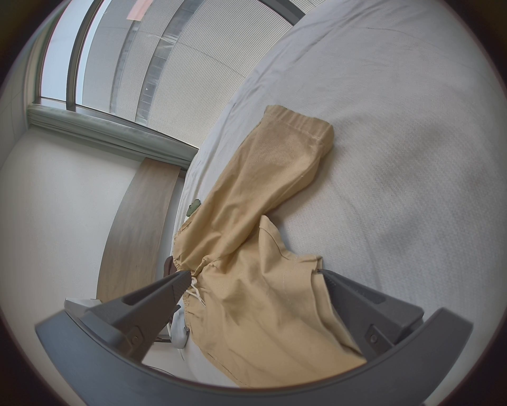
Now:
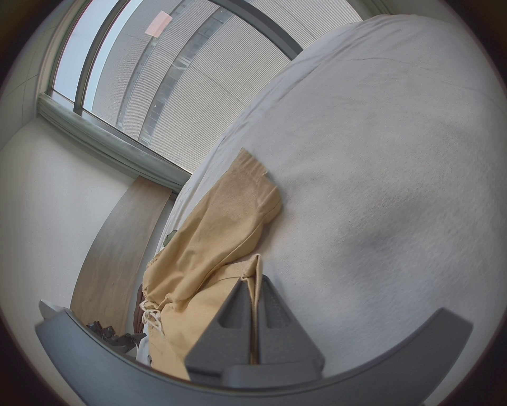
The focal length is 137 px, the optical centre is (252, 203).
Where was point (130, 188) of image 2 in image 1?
[139, 171]
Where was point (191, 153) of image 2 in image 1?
[196, 127]
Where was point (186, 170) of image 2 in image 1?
[191, 145]
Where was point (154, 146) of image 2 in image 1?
[154, 127]
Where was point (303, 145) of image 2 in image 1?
[339, 95]
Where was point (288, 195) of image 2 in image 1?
[336, 135]
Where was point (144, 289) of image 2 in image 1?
[176, 259]
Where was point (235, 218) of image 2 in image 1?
[282, 162]
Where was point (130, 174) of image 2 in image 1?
[135, 157]
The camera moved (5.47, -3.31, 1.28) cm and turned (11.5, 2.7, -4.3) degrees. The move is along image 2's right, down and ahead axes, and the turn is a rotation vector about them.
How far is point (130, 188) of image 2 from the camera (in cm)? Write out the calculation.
Match in image 1: (139, 171)
Lens distortion: too large to triangulate
Depth ~ 100.0 cm
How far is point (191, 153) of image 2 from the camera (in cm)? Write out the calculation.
Match in image 1: (196, 127)
Lens distortion: too large to triangulate
Depth ~ 117.7 cm
